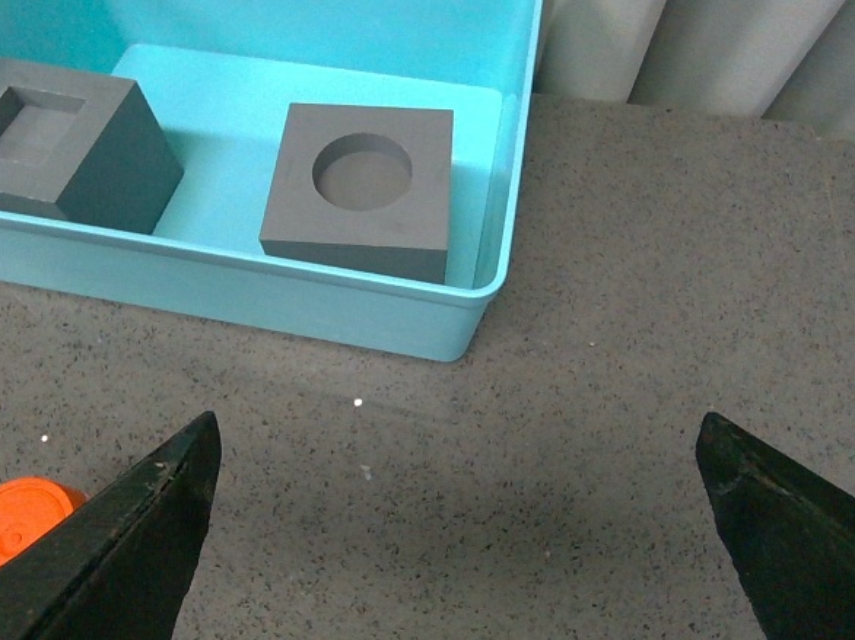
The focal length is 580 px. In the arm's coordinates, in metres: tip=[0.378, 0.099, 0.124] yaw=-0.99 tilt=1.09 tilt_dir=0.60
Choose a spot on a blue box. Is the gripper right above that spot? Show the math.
Blue box: at (231, 34)
Spot straight below the gripper: (431, 577)
Gap right in the image ~ -0.143 m
Gap up in the image ~ 0.360 m
Image right, in the arm's axes = (cos(yaw), sin(yaw)) = (cos(-0.99), sin(-0.99)) = (0.549, -0.836)
Image up, in the arm's axes = (-sin(yaw), cos(yaw)) = (0.836, 0.549)
Move = gap right * image right + gap up * image up = -0.143 * (0.549, -0.836) + 0.360 * (0.836, 0.549) = (0.222, 0.317) m
Goal = tip + move = (0.378, 0.099) + (0.222, 0.317) = (0.600, 0.416) m
Length of the move = sqrt(0.222**2 + 0.317**2) = 0.387 m
Lined up (within 0.02 m)? 0.387 >= 0.02, so no
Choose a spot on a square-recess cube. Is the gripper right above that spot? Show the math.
Square-recess cube: at (56, 143)
Spot straight below the gripper: (431, 577)
Gap right in the image ~ -0.206 m
Gap up in the image ~ 0.208 m
Image right, in the arm's axes = (cos(yaw), sin(yaw)) = (cos(-0.99), sin(-0.99)) = (0.549, -0.836)
Image up, in the arm's axes = (-sin(yaw), cos(yaw)) = (0.836, 0.549)
Move = gap right * image right + gap up * image up = -0.206 * (0.549, -0.836) + 0.208 * (0.836, 0.549) = (0.061, 0.286) m
Goal = tip + move = (0.378, 0.099) + (0.061, 0.286) = (0.439, 0.385) m
Length of the move = sqrt(0.061**2 + 0.286**2) = 0.292 m
Lined up (within 0.02 m)? 0.292 >= 0.02, so no
